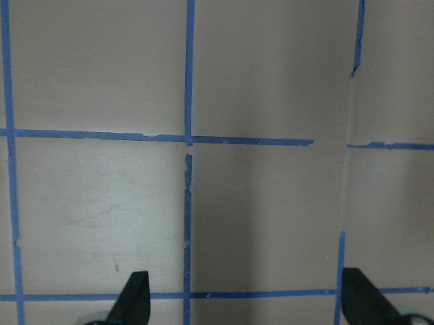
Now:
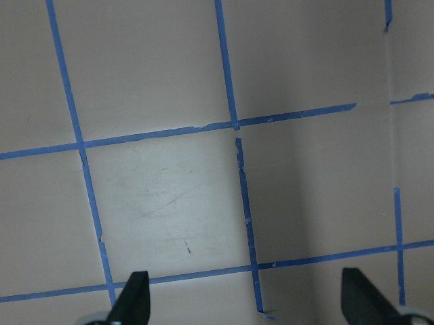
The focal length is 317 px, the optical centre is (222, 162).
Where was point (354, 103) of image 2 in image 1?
[313, 140]
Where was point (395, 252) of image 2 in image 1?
[334, 296]
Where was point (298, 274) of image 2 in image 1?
[231, 308]
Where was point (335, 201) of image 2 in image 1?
[280, 236]
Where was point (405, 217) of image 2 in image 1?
[347, 262]
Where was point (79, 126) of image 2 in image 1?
[12, 112]
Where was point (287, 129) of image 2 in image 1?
[242, 154]
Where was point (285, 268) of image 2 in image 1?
[218, 300]
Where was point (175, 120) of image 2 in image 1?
[125, 124]
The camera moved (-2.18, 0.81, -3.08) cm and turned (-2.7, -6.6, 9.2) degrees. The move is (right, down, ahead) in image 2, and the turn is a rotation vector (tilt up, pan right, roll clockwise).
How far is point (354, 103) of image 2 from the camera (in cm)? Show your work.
Same point in image 1: (313, 140)
Lens distortion: small
Corrected for the turn = (313, 140) rotated by (2.7, 6.6, -9.2) degrees = (348, 106)
Parallax in x = 348 − 354 = -6 px, too small to triangulate
Depth ≈ 47.0 cm
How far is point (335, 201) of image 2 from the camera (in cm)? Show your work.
Same point in image 1: (280, 236)
Lens distortion: small
Corrected for the turn = (280, 236) rotated by (2.7, 6.6, -9.2) degrees = (328, 209)
Parallax in y = 209 − 201 = 8 px, too small to triangulate
Depth ≈ 49.8 cm
